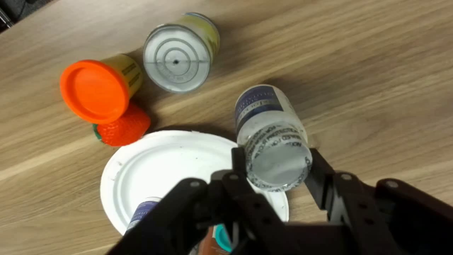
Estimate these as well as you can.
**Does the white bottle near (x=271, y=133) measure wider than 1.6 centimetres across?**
Yes

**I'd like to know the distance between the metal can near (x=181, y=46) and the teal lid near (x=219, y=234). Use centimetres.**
Approximately 19.1 centimetres

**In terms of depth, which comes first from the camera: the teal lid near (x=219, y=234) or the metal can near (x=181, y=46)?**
The metal can

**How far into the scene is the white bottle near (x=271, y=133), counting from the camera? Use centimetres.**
Approximately 15.5 centimetres

